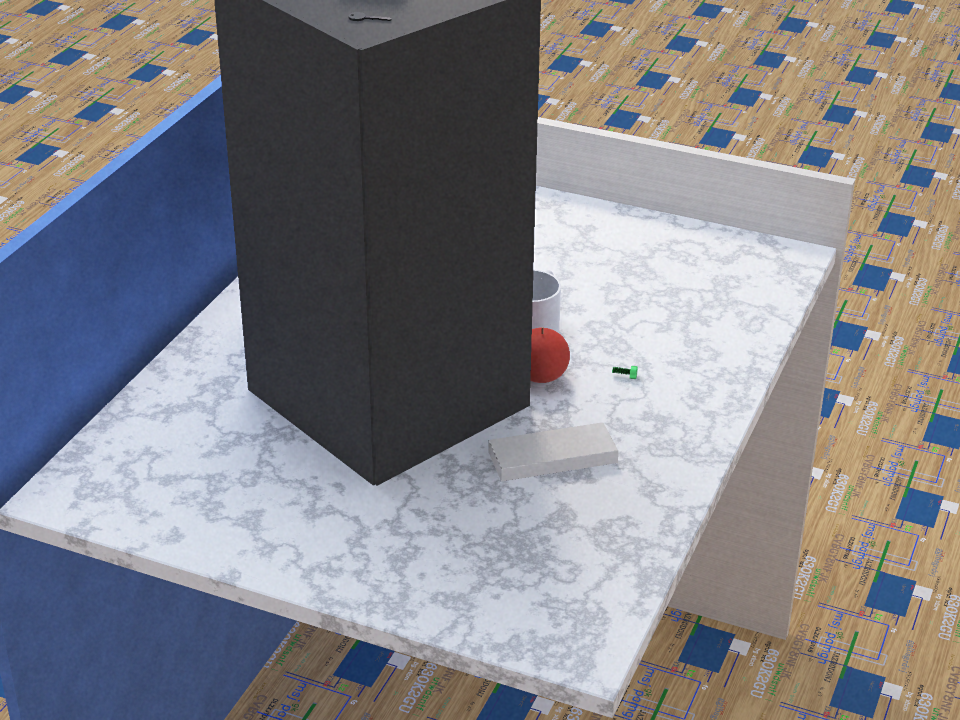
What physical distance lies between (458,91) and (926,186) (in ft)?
9.541

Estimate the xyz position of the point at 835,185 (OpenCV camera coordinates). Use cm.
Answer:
(55.2, -27.1, 268.8)

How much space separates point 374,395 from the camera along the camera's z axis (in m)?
2.165

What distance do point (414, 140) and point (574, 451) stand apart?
49.9 cm

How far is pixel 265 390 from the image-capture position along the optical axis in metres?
2.380

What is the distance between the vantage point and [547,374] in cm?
240.1

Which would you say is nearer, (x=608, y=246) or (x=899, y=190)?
(x=608, y=246)

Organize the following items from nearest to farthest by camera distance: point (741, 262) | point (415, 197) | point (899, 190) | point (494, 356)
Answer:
point (415, 197), point (494, 356), point (741, 262), point (899, 190)

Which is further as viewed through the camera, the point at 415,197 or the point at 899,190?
the point at 899,190

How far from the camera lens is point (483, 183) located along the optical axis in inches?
83.77

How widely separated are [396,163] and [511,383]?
44.4cm

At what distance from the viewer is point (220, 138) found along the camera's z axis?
255.9 centimetres

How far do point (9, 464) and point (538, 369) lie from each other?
71.8 centimetres

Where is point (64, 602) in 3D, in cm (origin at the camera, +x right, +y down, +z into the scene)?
(-58.7, 34.3, 244.7)

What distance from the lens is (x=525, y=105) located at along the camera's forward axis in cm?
211.7

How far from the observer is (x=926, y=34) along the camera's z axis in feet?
17.962

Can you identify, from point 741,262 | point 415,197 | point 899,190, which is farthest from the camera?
point 899,190

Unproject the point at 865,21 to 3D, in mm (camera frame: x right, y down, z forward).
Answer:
(1237, -1087, 5555)

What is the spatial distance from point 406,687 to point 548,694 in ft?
3.883

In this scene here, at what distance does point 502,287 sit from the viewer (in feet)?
7.350

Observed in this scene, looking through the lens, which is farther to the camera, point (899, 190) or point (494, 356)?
point (899, 190)

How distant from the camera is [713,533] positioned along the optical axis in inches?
124.29

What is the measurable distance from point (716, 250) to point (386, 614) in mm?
968
